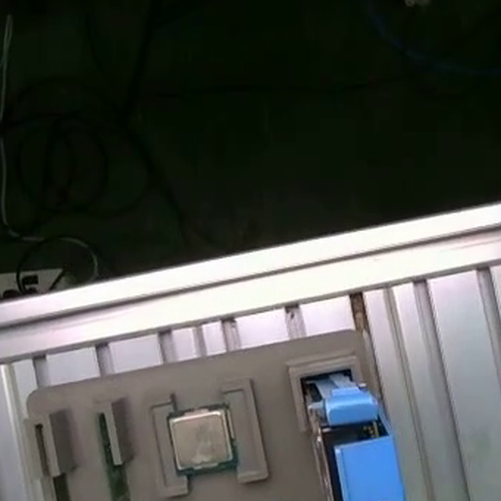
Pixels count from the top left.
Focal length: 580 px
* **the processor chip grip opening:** 0.03 m
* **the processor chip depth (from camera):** 0.33 m
